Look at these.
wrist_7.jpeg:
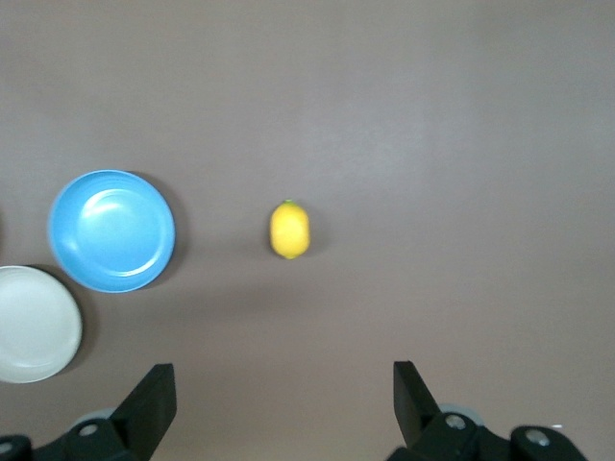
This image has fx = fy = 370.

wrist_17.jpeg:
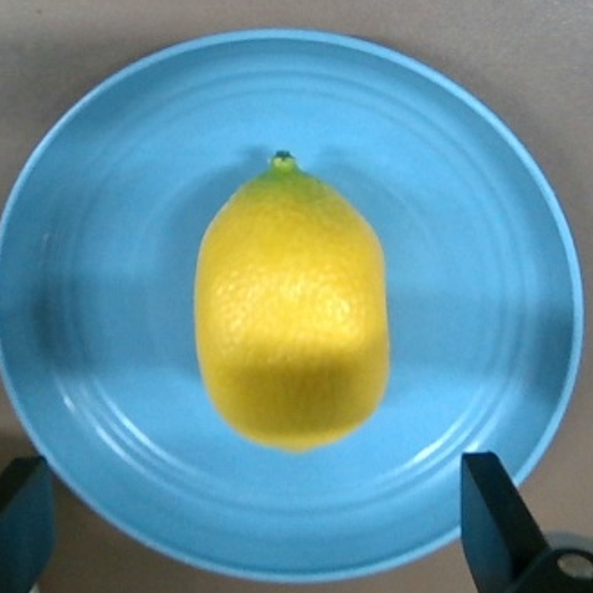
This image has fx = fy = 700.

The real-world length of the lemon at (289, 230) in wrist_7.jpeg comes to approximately 90 mm.
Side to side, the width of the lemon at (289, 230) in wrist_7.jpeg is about 64 mm.
